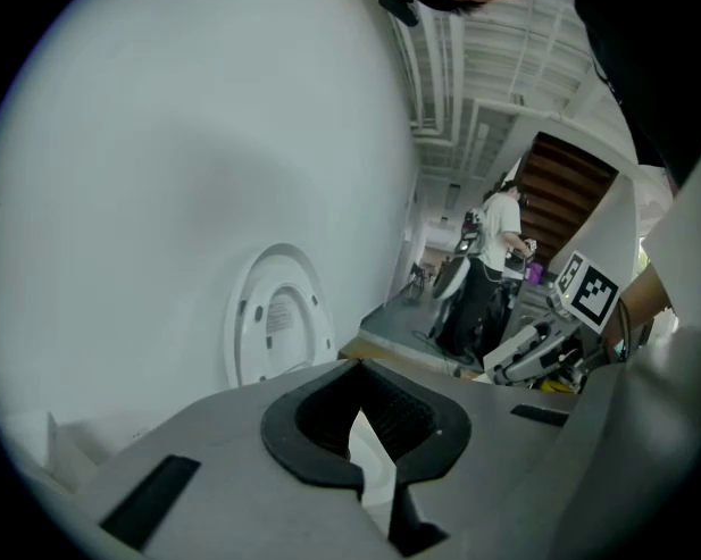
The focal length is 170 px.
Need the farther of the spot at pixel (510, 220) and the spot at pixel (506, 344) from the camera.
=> The spot at pixel (510, 220)
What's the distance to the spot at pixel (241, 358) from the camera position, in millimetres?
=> About 361 millimeters
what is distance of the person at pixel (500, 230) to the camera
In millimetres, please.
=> About 1020 millimeters
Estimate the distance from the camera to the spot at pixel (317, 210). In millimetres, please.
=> About 710 millimeters
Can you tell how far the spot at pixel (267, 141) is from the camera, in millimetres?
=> About 403 millimeters
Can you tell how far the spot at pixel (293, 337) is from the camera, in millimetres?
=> About 602 millimeters
